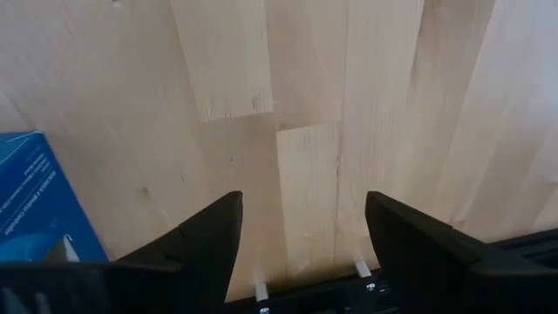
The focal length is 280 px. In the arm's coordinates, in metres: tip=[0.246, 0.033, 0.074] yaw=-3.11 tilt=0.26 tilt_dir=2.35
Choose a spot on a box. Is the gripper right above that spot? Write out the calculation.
Box: pixel (36, 205)
Where the gripper would land: (271, 116)
Error right in the image ≈ -0.133 m
Error up in the image ≈ -0.027 m
Image right, in the arm's axes = (cos(yaw), sin(yaw)) = (cos(-3.11), sin(-3.11)) = (-1.000, -0.032)
Image up, in the arm's axes = (-sin(yaw), cos(yaw)) = (0.032, -1.000)
Move = error right × image right + error up × image up = -0.133 × (-1.000, -0.032) + (-0.027) × (0.032, -1.000) = (0.132, 0.031) m
New position = tip + move = (0.246, 0.033) + (0.132, 0.031) = (0.378, 0.064) m
Distance to move = √(0.132² + 0.031²) = 0.136 m
Lined up (within 0.02 m)? 0.136 ≥ 0.02, so no
